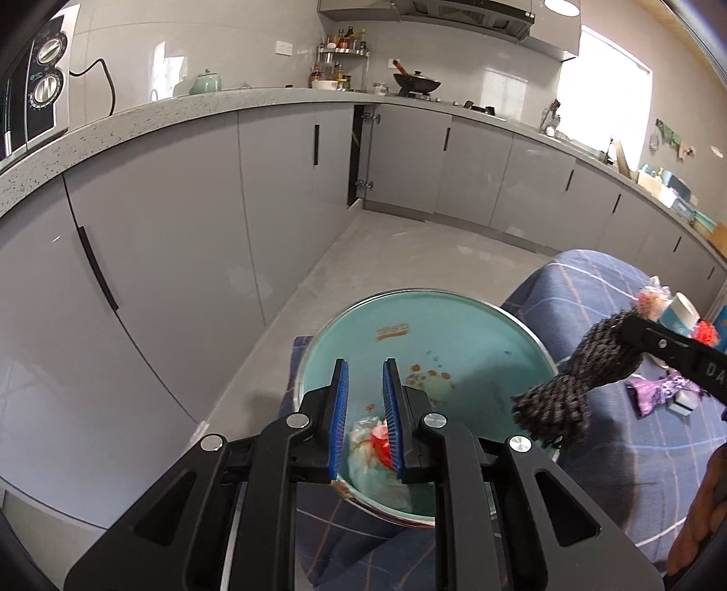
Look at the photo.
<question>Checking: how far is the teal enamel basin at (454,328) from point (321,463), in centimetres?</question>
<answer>25.7 centimetres</answer>
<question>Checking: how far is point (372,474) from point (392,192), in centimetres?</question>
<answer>169.7 centimetres</answer>
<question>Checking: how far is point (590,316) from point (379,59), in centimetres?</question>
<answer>224.3 centimetres</answer>
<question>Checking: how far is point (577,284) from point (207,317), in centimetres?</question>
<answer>70.9 centimetres</answer>
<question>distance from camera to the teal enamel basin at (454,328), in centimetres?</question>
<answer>29.6 centimetres</answer>
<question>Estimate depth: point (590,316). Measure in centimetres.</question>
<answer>24.7 centimetres</answer>
